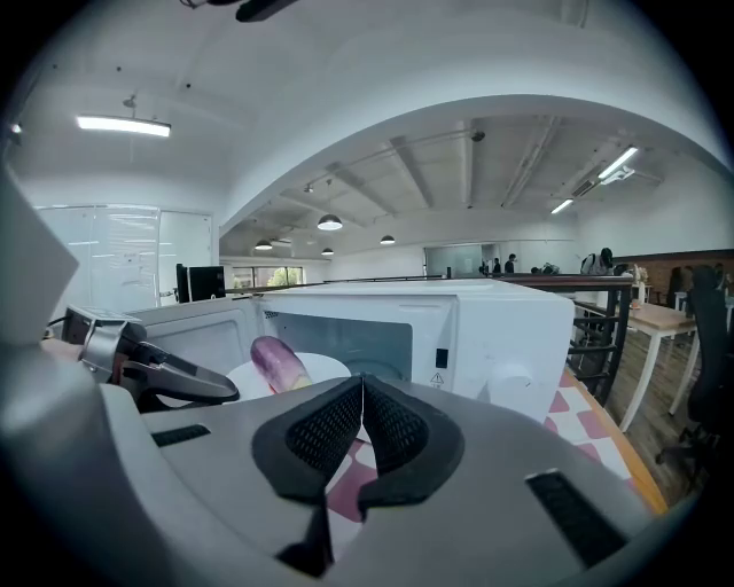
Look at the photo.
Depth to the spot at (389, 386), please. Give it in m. Its depth is about 0.087 m.
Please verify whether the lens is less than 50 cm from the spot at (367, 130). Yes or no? No.
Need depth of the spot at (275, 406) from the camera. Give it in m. About 0.064 m.
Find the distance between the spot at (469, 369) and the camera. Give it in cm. Estimated at 12.2 cm.
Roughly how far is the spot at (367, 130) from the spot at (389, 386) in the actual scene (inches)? About 63.0 in, straight-line.
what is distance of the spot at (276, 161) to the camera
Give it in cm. The camera is 157.2 cm from the spot at (276, 161).
